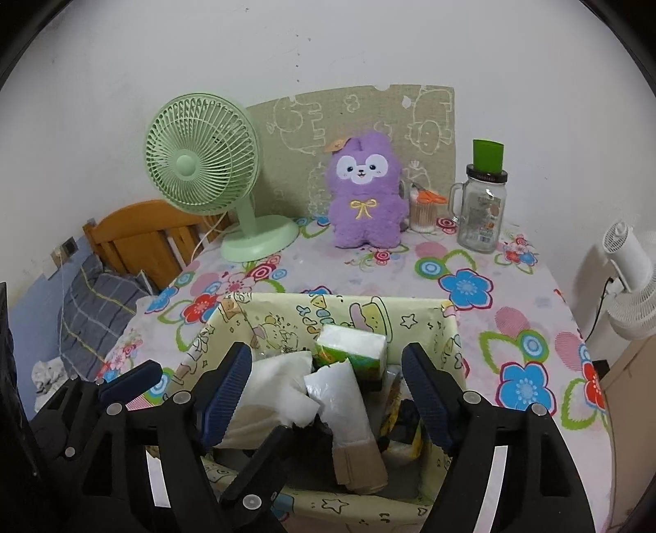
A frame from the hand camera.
farther target (the spot at (532, 195), the spot at (382, 439)) = The spot at (532, 195).
farthest of the spot at (209, 153) and the spot at (470, 358) = The spot at (209, 153).
the spot at (263, 128) depth value = 18.7 inches.
the spot at (231, 406) depth value = 3.4 inches.
